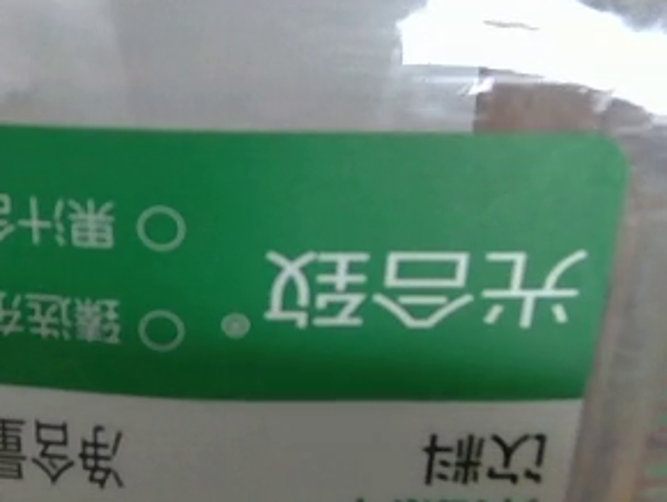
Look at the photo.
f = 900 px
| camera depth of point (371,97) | 5.5 centimetres |
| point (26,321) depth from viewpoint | 5.2 centimetres |
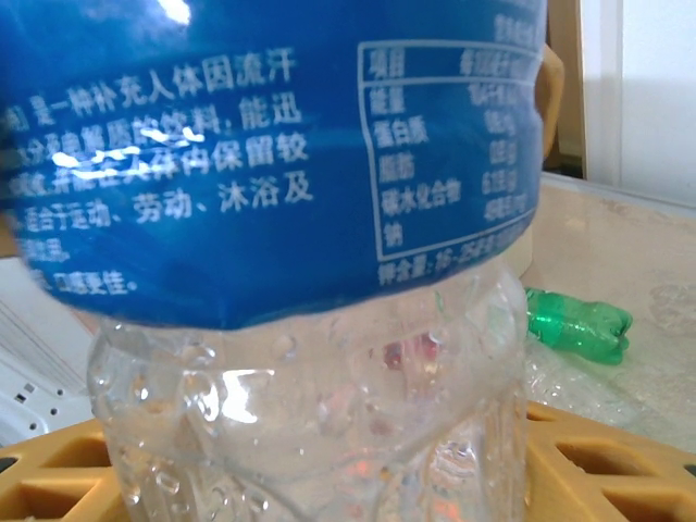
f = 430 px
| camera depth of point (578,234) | 61.6 centimetres |
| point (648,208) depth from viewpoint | 60.9 centimetres |
